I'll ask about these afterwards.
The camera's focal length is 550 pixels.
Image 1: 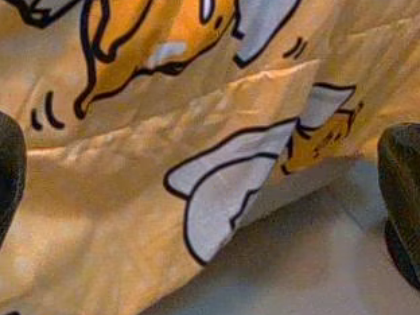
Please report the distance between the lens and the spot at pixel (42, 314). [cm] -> 44 cm
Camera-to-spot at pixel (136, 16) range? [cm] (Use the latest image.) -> 37 cm
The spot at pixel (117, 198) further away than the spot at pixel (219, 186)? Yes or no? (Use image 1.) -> no
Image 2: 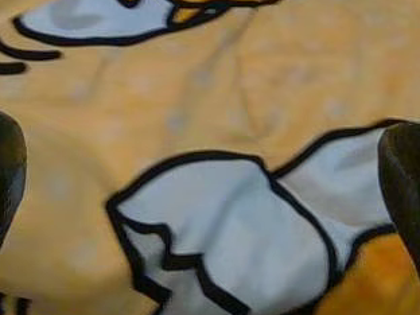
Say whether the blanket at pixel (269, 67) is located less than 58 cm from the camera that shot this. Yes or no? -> yes
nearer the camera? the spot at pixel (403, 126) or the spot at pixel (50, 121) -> the spot at pixel (403, 126)
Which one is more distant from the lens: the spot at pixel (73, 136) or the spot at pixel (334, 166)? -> the spot at pixel (334, 166)
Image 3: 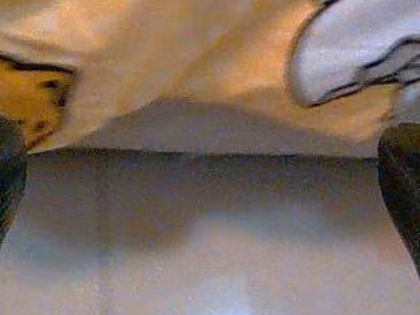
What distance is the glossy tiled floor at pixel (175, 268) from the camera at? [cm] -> 67 cm
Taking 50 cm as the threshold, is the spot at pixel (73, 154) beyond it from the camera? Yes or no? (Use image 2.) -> no
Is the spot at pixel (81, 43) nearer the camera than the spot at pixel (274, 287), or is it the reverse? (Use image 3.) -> the spot at pixel (81, 43)
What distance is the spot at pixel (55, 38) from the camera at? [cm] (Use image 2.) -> 26 cm
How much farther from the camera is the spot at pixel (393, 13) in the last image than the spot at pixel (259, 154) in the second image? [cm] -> 11 cm
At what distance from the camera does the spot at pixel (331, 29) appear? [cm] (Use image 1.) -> 52 cm
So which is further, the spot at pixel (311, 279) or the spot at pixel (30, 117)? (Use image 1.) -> the spot at pixel (311, 279)
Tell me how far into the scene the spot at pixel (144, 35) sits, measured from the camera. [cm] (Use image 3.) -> 32 cm
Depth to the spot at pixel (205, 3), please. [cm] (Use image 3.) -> 35 cm
